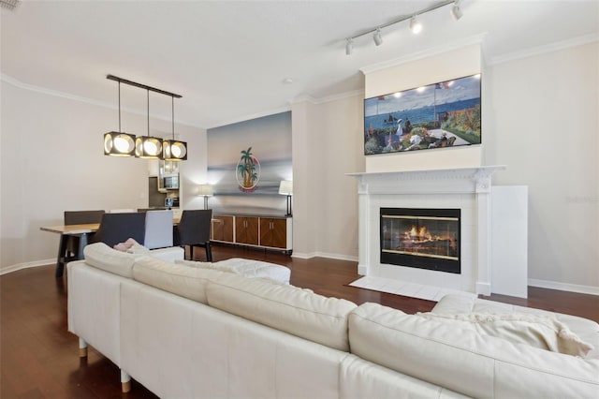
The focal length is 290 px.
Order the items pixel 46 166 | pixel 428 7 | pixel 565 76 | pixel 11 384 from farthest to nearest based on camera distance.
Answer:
pixel 46 166 > pixel 565 76 > pixel 428 7 > pixel 11 384

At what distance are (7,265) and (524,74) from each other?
25.6 ft

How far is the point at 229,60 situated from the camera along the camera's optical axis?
395 cm

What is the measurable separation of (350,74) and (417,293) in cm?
324

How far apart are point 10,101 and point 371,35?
5.44 meters

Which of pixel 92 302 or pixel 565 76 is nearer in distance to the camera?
pixel 92 302

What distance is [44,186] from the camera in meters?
4.89

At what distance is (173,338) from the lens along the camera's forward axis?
139 cm

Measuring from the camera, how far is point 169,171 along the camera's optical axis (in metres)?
8.79

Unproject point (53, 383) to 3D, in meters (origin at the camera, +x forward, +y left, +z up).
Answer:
(1.83, 1.55, -1.16)

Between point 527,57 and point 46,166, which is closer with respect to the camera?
point 527,57

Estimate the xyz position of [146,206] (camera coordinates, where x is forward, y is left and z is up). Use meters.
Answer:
(6.32, 3.34, -0.15)

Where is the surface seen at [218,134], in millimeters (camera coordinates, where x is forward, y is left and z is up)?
(7258, 2030, 1631)

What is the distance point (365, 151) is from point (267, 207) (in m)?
2.81

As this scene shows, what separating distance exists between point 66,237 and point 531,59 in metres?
6.75

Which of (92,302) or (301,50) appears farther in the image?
(301,50)

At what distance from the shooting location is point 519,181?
3.71 m

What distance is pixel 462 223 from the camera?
3.57 metres

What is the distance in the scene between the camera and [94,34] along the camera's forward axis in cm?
325

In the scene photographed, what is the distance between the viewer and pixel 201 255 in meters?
5.64

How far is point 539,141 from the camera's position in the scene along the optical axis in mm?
3604

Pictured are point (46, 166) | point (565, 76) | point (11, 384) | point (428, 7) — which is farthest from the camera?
point (46, 166)

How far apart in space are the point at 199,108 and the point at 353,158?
132 inches
